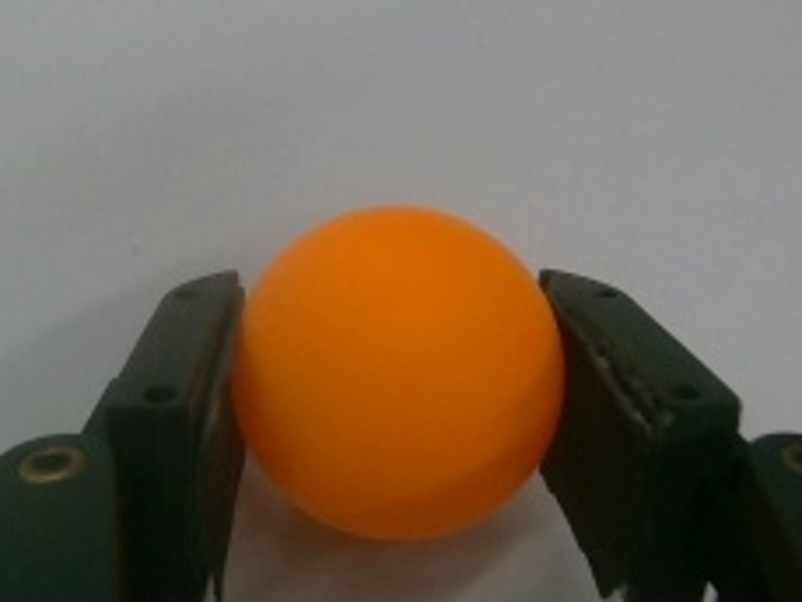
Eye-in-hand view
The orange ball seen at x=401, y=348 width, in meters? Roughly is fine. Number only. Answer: 0.04
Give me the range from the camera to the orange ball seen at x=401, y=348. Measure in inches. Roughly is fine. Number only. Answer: 3
